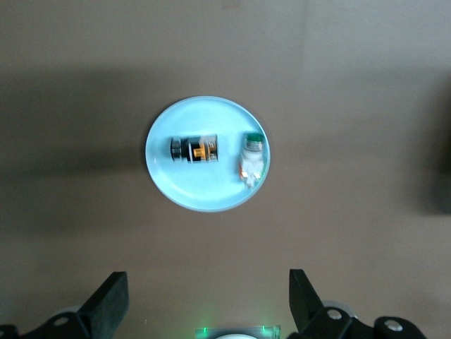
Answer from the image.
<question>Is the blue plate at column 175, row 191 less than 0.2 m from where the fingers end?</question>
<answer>no</answer>
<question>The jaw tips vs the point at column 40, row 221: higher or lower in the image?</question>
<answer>lower</answer>
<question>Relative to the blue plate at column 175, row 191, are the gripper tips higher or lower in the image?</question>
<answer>lower</answer>
